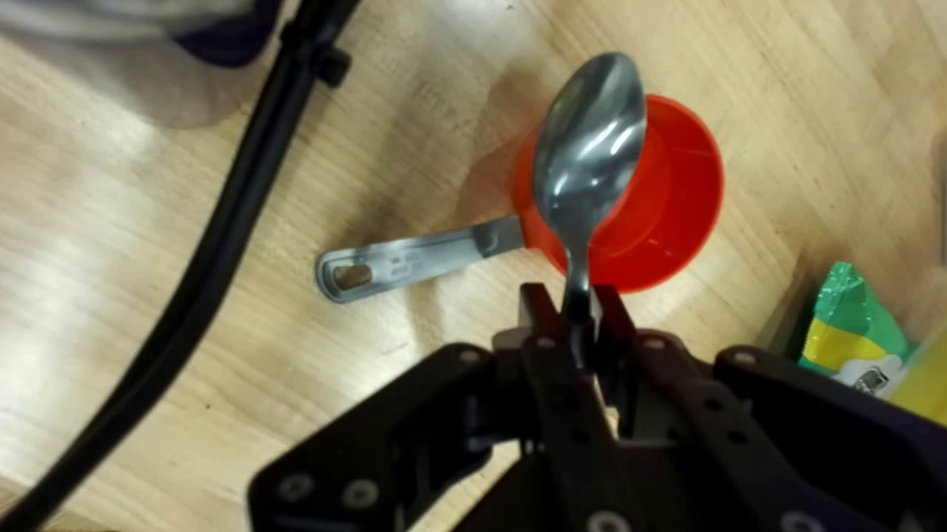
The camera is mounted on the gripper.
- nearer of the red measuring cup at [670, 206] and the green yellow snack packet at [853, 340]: red measuring cup
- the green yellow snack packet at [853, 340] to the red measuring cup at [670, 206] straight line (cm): 14.0
